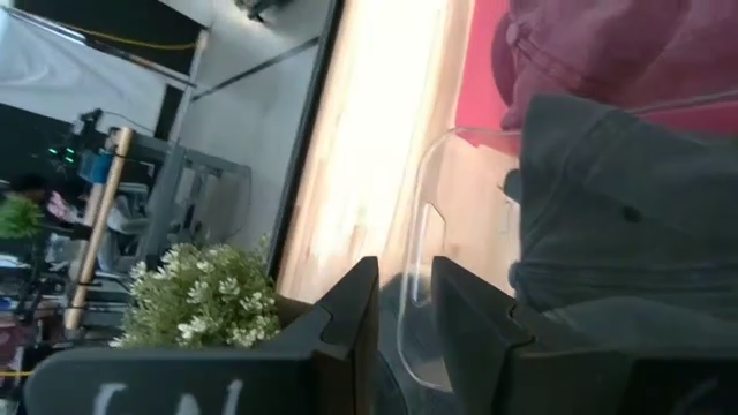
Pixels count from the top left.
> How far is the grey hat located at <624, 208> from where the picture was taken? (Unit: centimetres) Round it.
Around 21 centimetres
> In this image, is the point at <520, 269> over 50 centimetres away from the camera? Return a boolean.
False
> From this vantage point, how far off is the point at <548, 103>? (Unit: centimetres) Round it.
Around 24 centimetres
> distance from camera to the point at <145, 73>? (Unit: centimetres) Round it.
Around 397 centimetres
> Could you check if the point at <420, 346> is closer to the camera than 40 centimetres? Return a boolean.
True
